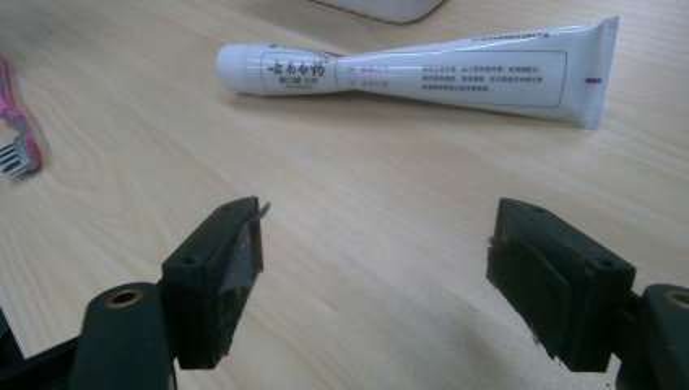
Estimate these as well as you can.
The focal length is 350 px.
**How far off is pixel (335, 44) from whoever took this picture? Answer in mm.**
Somewhere near 235 mm.

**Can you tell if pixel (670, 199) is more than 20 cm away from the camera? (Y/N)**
N

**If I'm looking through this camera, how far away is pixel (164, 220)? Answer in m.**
Depth: 0.174 m.

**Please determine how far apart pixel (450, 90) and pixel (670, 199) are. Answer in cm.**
It comes to 9.8 cm.

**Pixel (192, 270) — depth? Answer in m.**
It's roughly 0.064 m from the lens.

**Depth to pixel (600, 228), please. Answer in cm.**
The camera is 13.7 cm from pixel (600, 228).

